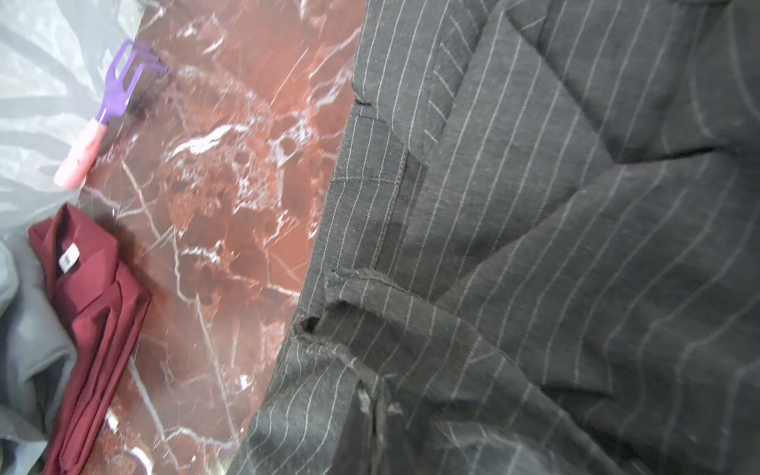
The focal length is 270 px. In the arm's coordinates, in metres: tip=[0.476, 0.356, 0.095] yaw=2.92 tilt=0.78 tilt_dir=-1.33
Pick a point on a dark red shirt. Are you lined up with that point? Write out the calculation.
Dark red shirt: at (94, 312)
Where the gripper would land if lowered vertically: (419, 353)
Error right in the picture ≈ -0.308 m
Error up in the picture ≈ 0.021 m
Picture right, in the arm's axes = (cos(yaw), sin(yaw)) = (cos(2.92), sin(2.92)) = (-0.976, 0.220)
Picture up, in the arm's axes = (-sin(yaw), cos(yaw)) = (-0.220, -0.976)
Move = error right * picture right + error up * picture up = -0.308 * (-0.976, 0.220) + 0.021 * (-0.220, -0.976) = (0.296, -0.088) m
New position = tip + move = (0.476, 0.356) + (0.296, -0.088) = (0.772, 0.268) m
Length of the move = sqrt(0.296^2 + (-0.088)^2) = 0.309 m
Lined up (within 0.02 m)? 0.309 >= 0.02, so no
